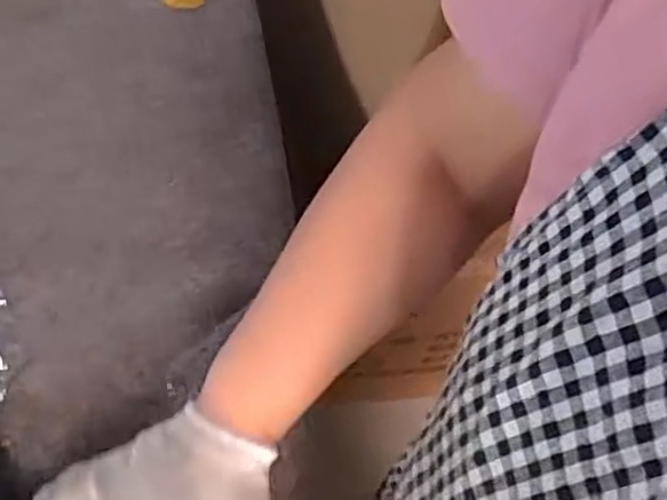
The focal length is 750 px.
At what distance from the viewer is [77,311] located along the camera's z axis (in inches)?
23.66

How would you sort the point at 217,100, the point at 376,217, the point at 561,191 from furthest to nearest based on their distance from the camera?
the point at 217,100, the point at 376,217, the point at 561,191

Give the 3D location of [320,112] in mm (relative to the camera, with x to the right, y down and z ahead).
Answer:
(-21, -208, 1132)

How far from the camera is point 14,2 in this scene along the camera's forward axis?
30.75 inches

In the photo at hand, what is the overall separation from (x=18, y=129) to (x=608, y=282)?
64.2cm

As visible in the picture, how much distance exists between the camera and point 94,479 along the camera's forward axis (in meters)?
0.442

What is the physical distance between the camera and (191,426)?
45.6cm

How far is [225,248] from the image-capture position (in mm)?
650

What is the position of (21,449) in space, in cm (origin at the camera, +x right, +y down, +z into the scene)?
(-23.2, 14.8, 54.2)

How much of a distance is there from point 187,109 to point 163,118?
0.089 feet

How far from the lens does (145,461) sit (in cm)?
44.0

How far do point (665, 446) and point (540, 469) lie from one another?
0.043 m

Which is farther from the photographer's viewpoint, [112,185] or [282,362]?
[112,185]

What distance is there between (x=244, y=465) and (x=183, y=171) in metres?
0.329

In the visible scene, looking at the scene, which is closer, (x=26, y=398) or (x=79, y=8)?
(x=26, y=398)

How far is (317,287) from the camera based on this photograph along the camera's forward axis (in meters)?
0.433

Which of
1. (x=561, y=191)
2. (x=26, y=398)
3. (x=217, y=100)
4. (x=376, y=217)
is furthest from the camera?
(x=217, y=100)

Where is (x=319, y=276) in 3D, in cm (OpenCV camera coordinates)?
(-0.9, 1.5, 43.3)

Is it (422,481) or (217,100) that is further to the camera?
(217,100)

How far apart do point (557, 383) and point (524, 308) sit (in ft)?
0.108

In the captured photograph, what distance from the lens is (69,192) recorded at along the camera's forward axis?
2.202 ft

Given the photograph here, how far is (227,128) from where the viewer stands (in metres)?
0.735

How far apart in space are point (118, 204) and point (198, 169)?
0.268 feet
